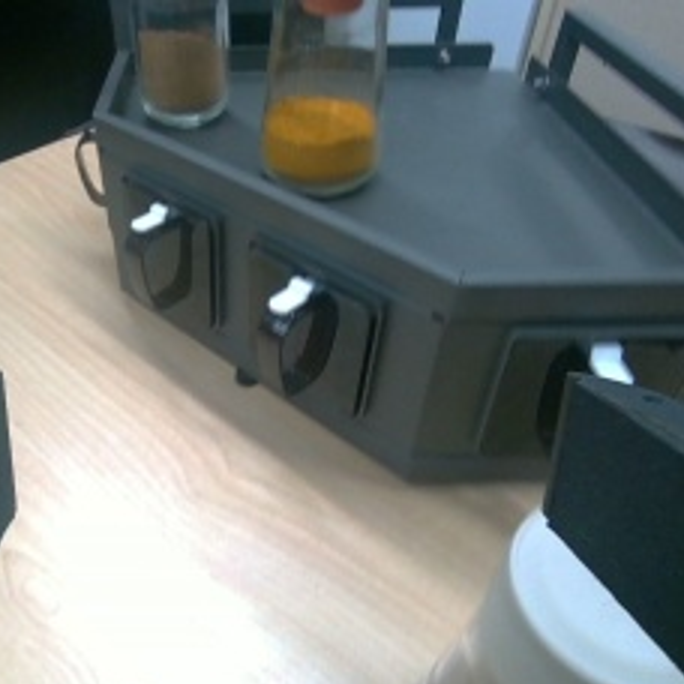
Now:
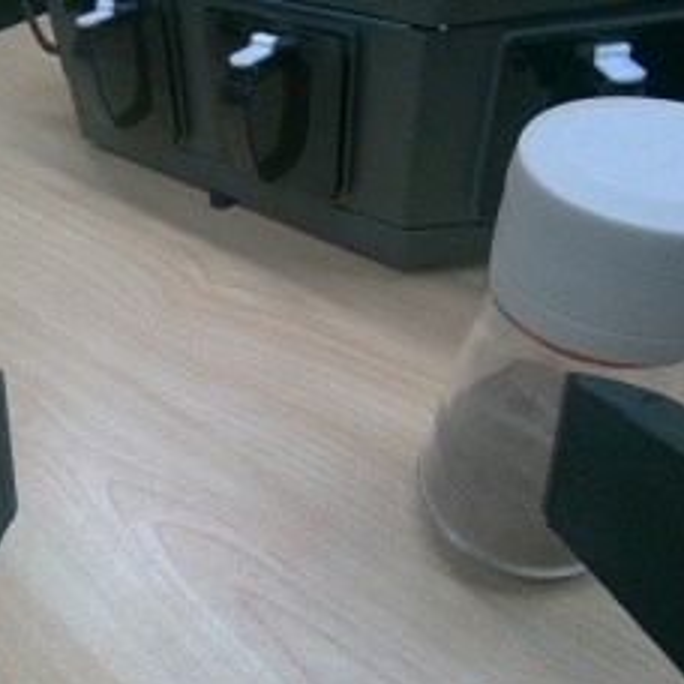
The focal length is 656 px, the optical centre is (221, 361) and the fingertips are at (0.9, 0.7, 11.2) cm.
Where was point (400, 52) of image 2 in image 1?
[421, 329]
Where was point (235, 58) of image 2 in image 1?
[274, 302]
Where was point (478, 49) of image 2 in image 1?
[489, 338]
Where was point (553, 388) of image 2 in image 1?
out of view
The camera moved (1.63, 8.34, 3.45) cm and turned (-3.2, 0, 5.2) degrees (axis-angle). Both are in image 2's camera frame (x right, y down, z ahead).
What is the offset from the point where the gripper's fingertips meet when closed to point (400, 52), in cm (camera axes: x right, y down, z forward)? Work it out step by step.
Same point in image 1: (421, 329)
Lens distortion: small
With the camera's turn undone = (421, 329) rotated by (3.2, 0, -5.2) degrees = (417, 274)
Parallax in y = 274 − 52 = 222 px
Pixels from centre = 274 − 361 = -87 px
Depth = (focal length × move down − pixels from centre × move ahead) ÷ parallax = (656 × 8.34 − (-87) × 3.45) ÷ 222 = (5471.04 − (-300.15)) ÷ 222 = 5771.19 ÷ 222 = 26.0 cm
Right of the camera = (x − centre x) × depth ÷ focal length = (400 − 221) × 26.0 ÷ 656 = 7.1 cm
Down from the camera = (y − centre y) × depth ÷ focal length = (52 − 361) × 26.0 ÷ 656 = -12.2 cm
Offset = (right, down, depth) − fingertips = (7.1, -12.2, 26.0) − (0.9, 0.7, 11.2) = (6.2, -12.9, 14.8) cm
Would closing now pinch that exact spot? no
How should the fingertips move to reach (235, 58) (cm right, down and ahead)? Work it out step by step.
Same point in image 1: (274, 302)
Lens distortion: small
With the camera's turn undone = (274, 302) rotated by (3.2, 0, -5.2) degrees = (267, 260)
Parallax in y = 260 − 58 = 202 px
Pixels from centre = 260 − 361 = -101 px
Depth = (focal length × move down − pixels from centre × move ahead) ÷ parallax = (656 × 8.34 − (-101) × 3.45) ÷ 202 = (5471.04 − (-348.45)) ÷ 202 = 5819.49 ÷ 202 = 28.8 cm
Right of the camera = (x − centre x) × depth ÷ focal length = (235 − 221) × 28.8 ÷ 656 = 0.6 cm
Down from the camera = (y − centre y) × depth ÷ focal length = (58 − 361) × 28.8 ÷ 656 = -13.3 cm
Offset = (right, down, depth) − fingertips = (0.6, -13.3, 28.8) − (0.9, 0.7, 11.2) = (-0.3, -14.0, 17.6) cm
Would closing now pinch that exact spot? no
